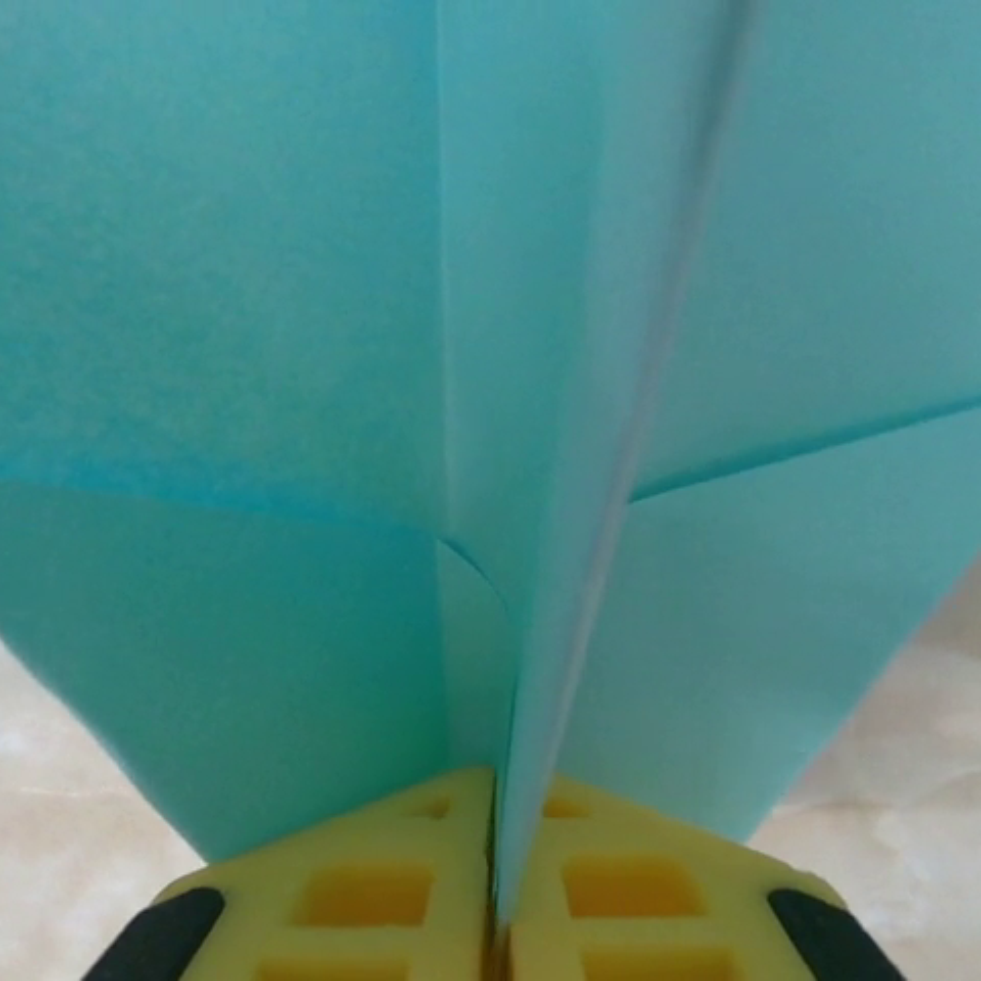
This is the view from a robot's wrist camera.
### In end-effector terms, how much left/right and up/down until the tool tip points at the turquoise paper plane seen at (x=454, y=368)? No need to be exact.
In its own frame, the gripper should go toward the turquoise paper plane seen at (x=454, y=368) by 0 cm to the left and 5 cm up.

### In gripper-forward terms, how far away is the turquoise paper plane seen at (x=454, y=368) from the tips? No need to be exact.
The forward offset of the turquoise paper plane seen at (x=454, y=368) from the gripper's fingertips along the approach axis is 1 cm.

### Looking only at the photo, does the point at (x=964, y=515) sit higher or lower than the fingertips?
In the photo, the point at (x=964, y=515) appears higher than the fingertips.

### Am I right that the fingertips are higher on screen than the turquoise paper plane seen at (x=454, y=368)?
No.

